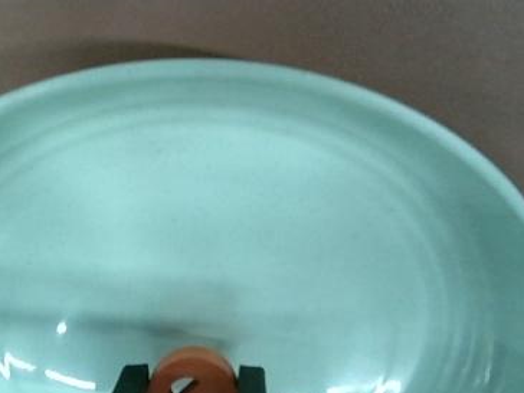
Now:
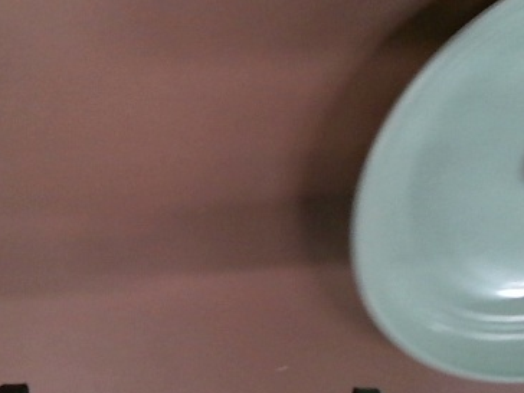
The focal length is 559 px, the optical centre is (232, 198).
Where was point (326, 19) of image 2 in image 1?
out of view
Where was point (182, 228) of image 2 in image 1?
out of view
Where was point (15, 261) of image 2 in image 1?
out of view
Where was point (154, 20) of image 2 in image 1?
out of view
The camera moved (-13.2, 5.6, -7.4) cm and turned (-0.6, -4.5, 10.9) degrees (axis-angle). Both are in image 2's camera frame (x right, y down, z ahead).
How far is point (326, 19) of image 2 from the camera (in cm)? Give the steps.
Same point in image 1: out of view, so can't triangulate
Depth by eye ~ 21.0 cm
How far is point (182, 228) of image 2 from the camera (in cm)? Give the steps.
Same point in image 1: out of view, so can't triangulate
Depth by eye ~ 25.0 cm
